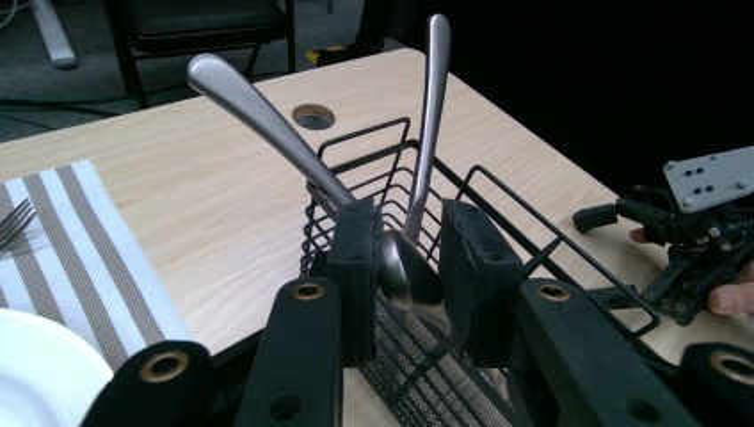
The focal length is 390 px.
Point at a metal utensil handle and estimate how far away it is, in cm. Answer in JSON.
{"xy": [216, 80], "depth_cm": 16.1}
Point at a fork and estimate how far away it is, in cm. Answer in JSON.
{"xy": [16, 219], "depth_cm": 27.4}
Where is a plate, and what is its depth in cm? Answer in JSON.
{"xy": [56, 372], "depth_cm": 20.7}
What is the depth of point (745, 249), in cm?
28.8
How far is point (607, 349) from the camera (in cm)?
5.6
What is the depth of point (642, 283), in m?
0.375
